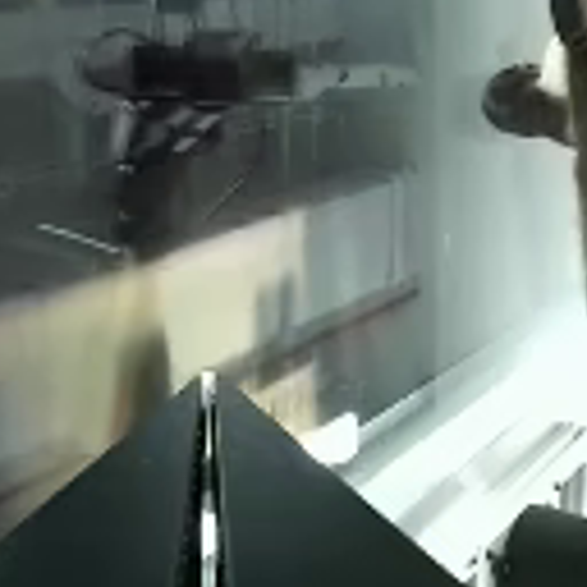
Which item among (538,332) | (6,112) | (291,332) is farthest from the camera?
(538,332)

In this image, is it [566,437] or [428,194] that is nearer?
[428,194]

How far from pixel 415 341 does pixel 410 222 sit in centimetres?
8.5

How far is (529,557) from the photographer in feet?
2.701

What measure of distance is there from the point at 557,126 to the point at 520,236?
94 millimetres

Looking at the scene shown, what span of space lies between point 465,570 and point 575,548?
85 mm

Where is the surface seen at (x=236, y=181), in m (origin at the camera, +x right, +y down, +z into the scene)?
(-0.028, -0.054, 0.530)

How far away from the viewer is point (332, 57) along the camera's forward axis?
0.585 metres

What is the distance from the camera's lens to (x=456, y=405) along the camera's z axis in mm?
796

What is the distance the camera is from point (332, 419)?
2.125ft

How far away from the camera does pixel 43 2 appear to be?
409 millimetres

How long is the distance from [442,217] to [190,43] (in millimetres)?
288

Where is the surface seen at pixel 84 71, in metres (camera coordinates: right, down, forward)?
(-0.083, -0.089, 0.434)

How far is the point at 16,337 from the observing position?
1.391 feet

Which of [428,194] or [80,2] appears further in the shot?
[428,194]

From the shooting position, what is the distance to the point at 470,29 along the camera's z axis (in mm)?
716

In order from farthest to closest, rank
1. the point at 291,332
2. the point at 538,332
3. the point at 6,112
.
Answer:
the point at 538,332, the point at 291,332, the point at 6,112

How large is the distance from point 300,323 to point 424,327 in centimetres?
16.0

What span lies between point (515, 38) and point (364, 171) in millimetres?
216

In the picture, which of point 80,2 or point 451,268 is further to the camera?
point 451,268

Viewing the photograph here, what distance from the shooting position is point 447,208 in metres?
0.731

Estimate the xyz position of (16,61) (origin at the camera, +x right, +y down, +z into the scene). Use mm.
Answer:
(-104, -87, 403)

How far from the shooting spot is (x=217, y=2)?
497mm
